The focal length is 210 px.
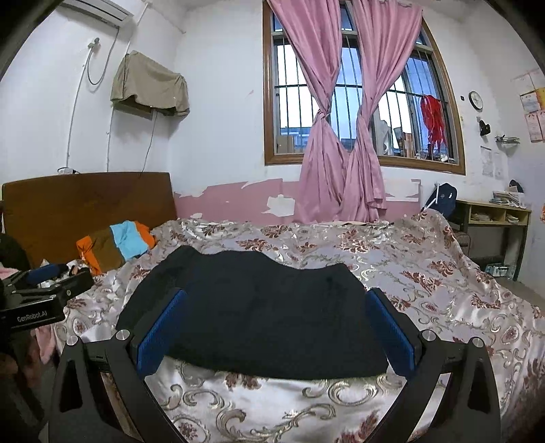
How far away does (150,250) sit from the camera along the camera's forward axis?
1.020 metres

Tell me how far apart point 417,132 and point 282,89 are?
46.74 inches

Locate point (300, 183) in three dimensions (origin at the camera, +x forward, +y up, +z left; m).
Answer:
(1.509, 0.348, -0.202)

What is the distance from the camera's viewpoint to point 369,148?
4.404 ft

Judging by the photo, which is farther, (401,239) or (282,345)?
(401,239)

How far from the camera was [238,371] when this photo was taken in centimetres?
30.4

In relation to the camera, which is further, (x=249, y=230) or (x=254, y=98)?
(x=254, y=98)

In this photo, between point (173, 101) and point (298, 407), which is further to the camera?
point (173, 101)

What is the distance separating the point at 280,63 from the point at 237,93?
0.475 metres

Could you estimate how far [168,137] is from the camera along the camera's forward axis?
1633 mm

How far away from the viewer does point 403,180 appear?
1.363 metres

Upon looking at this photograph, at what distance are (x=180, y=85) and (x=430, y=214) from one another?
2.256 metres

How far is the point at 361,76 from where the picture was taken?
48.53 inches

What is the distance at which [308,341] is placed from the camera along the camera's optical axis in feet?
0.972

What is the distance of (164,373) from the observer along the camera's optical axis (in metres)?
0.295

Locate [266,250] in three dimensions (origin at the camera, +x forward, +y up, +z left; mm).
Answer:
(886, -83, 29)

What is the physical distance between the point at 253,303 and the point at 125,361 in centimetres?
32.3

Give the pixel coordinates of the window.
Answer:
(357, 85)
